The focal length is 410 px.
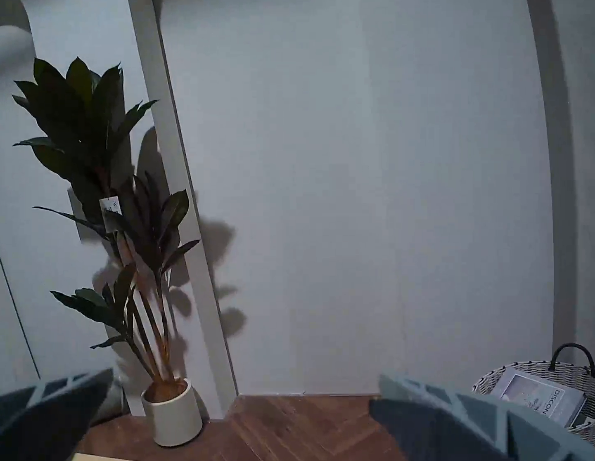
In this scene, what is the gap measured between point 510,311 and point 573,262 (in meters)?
0.346

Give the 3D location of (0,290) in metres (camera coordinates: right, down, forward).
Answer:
(-1.648, 0.320, 1.969)

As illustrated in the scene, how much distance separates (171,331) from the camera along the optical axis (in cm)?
163.0

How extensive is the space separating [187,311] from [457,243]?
104.7cm

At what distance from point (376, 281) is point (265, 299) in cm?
47.3

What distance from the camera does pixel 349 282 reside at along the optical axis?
64.47 inches

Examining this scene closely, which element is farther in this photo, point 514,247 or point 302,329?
point 302,329

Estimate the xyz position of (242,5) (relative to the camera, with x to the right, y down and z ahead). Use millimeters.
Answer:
(-197, -865, 1511)

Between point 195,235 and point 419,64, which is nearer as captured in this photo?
point 419,64

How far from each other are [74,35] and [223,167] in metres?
0.795

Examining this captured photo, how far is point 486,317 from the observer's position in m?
1.382

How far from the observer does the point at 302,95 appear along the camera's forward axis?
1.533 m

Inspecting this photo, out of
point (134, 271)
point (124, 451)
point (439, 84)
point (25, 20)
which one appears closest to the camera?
point (439, 84)

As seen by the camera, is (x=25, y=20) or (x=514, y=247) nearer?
(x=514, y=247)

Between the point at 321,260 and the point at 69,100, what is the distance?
3.565 ft

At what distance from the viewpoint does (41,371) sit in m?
2.109

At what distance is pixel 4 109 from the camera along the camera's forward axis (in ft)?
5.895

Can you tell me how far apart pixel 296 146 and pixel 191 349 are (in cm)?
94.2

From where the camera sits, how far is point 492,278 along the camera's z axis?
1.351 metres

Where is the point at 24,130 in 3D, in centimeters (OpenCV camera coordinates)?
(-133.3, -51.7, 179.3)

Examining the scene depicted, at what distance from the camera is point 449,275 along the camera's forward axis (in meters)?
1.378

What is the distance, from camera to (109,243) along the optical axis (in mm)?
1607

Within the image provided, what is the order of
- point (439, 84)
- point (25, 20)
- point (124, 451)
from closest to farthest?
point (439, 84)
point (124, 451)
point (25, 20)
